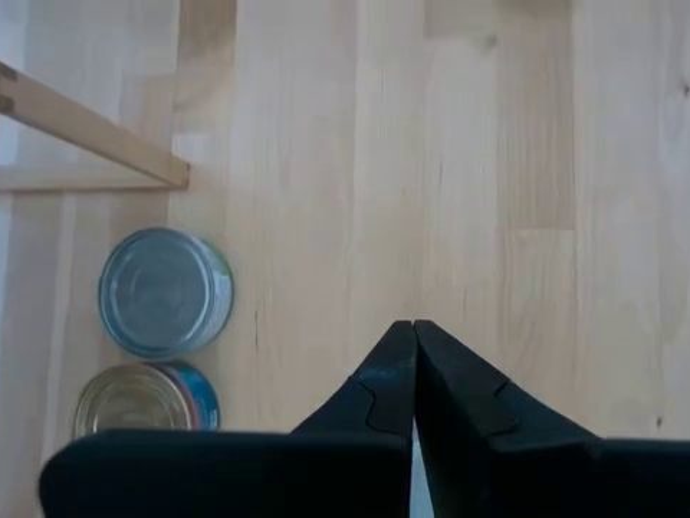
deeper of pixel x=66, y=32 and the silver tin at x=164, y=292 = Pixel x=66, y=32
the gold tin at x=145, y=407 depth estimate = 0.29 m
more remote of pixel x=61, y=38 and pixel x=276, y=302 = Pixel x=61, y=38
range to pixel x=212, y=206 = 0.34 m
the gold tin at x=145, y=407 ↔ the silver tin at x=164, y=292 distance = 0.07 m
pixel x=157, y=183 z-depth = 0.34 m
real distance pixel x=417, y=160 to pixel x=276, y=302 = 0.14 m
